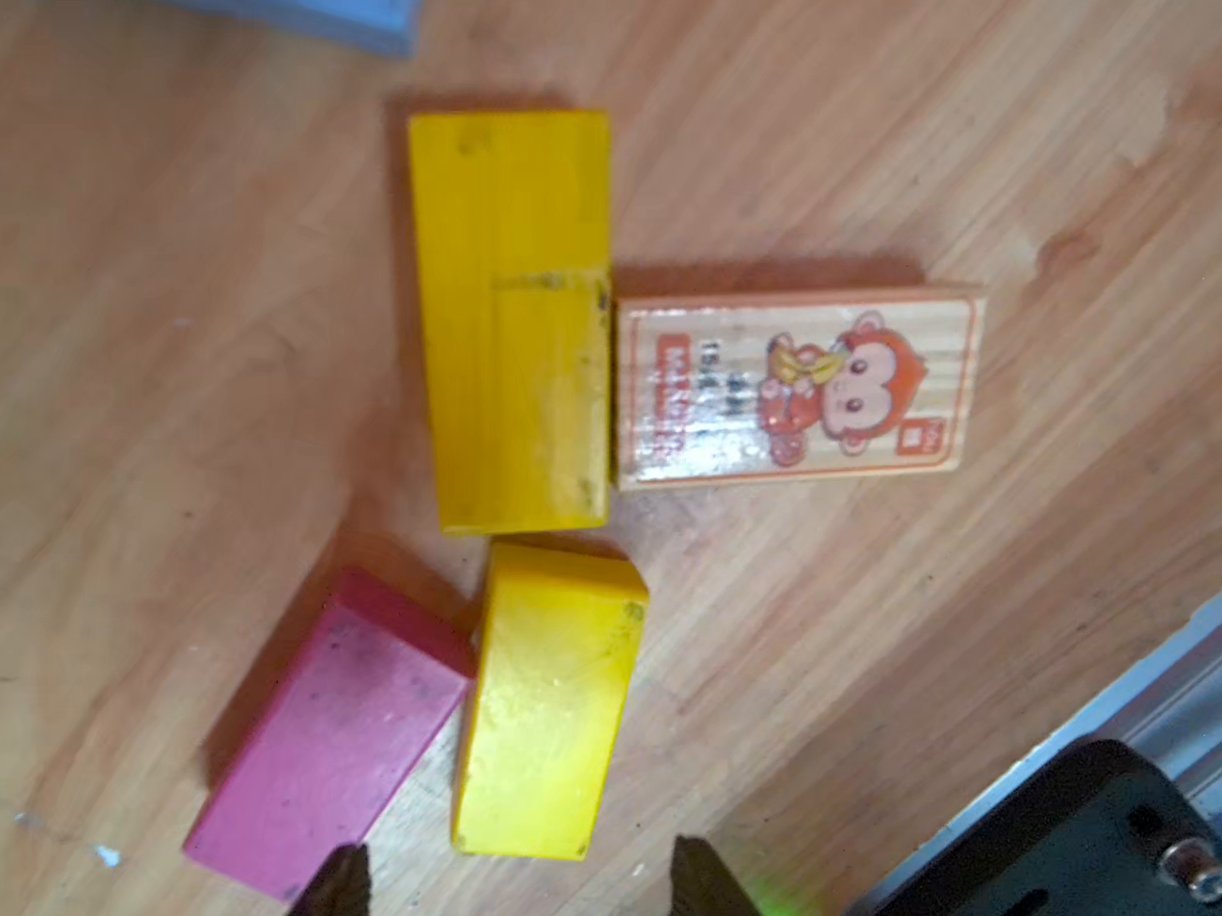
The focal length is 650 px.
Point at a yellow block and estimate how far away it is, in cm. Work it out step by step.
Location: (508, 176)
Edge pixels: (424, 325), (609, 320)
Size in pixels = √((609 − 424)² + (325 − 320)²) = 185 px
Physical size ≈ 2.9 cm
Depth = focal length × physical size / size in pixels = 650 × 2.9 / 185 = 10.2 cm
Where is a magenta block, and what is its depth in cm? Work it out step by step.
Location: (380, 674)
Edge pixels: (254, 888), (418, 606)
Size in pixels = √((418 − 254)² + (888 − 606)²) = 326 px
Physical size ≈ 6.2 cm
Depth = focal length × physical size / size in pixels = 650 × 6.2 / 326 = 12.4 cm
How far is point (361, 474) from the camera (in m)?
0.120
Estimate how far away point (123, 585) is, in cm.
12.3
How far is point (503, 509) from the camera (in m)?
0.110
